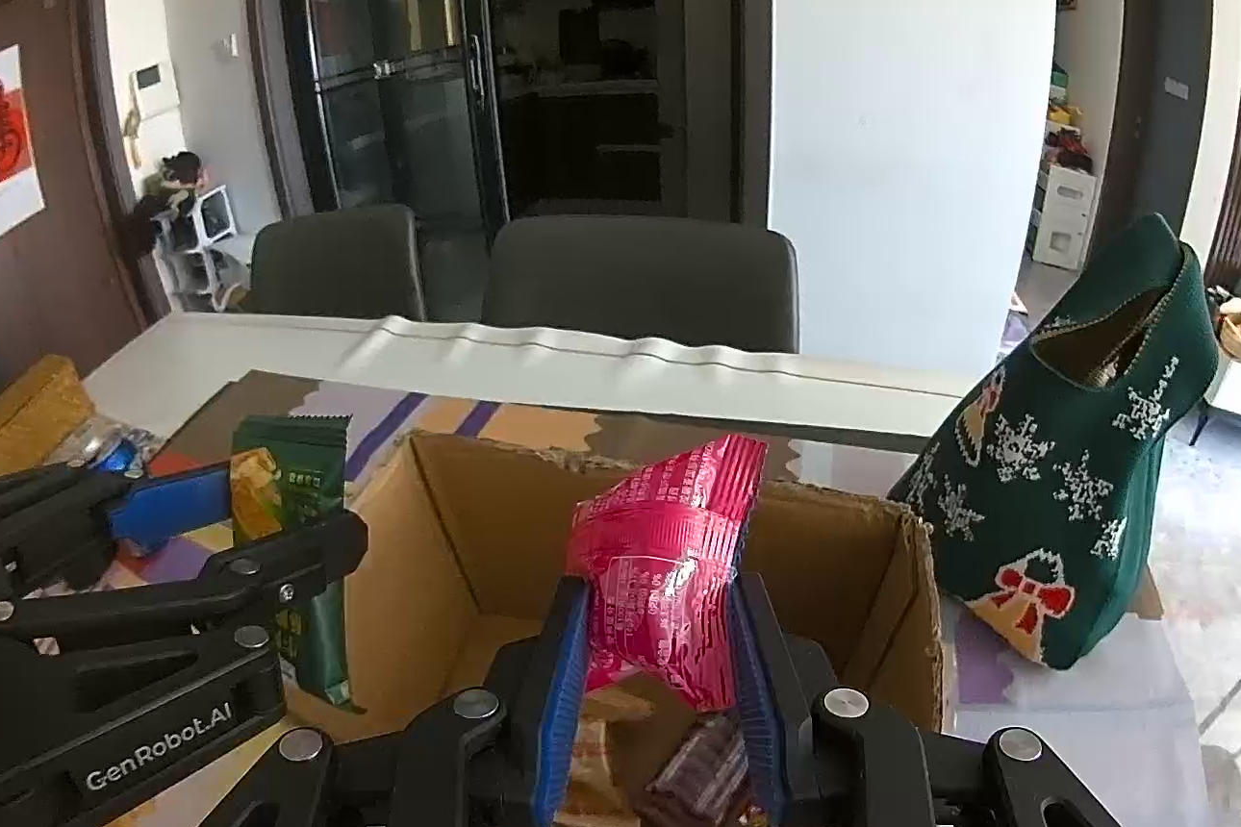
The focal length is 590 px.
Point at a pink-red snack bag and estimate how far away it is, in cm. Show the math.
Location: (657, 543)
Edges: (567, 552), (733, 574)
Span in the image = √((733 − 567)² + (574 − 552)²) = 167 px
Real span ≈ 3.7 cm
Depth = focal length × real span ÷ span in the image = 590 × 3.7 ÷ 167 = 13.1 cm
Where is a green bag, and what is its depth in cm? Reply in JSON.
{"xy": [1036, 488], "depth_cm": 26.4}
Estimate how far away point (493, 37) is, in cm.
124.0
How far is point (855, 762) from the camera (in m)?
0.07
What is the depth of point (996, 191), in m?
1.06
